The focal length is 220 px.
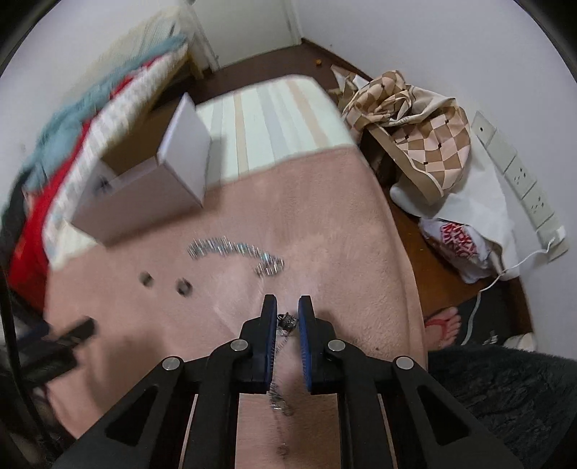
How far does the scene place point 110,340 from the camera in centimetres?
17.3

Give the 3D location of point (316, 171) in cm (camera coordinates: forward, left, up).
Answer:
(19.6, -2.7, 6.8)

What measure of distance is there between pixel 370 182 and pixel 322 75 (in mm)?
1392

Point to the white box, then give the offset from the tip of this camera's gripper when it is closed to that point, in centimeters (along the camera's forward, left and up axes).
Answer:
(144, 194), offset (4.3, 13.4, 8.3)

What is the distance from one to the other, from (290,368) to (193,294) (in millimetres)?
99

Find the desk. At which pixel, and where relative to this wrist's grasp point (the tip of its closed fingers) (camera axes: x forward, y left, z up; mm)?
(343,223), offset (41, -43, 54)

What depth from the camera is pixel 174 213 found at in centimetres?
20.7

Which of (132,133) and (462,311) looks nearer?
(132,133)

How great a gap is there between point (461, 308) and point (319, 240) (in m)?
0.533

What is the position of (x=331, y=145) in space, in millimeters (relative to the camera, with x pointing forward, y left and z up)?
(206, -45, 101)

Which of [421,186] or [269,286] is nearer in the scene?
[269,286]

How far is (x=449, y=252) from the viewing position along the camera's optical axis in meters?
0.440

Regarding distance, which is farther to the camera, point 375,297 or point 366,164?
point 366,164

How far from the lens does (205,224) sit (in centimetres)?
20.0

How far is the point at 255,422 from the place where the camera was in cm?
12.1

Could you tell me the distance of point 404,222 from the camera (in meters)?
0.605

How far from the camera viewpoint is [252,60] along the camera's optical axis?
1530 millimetres

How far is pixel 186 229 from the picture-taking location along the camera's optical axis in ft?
0.671

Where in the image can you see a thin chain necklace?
(286, 321)

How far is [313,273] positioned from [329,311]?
3.0 cm
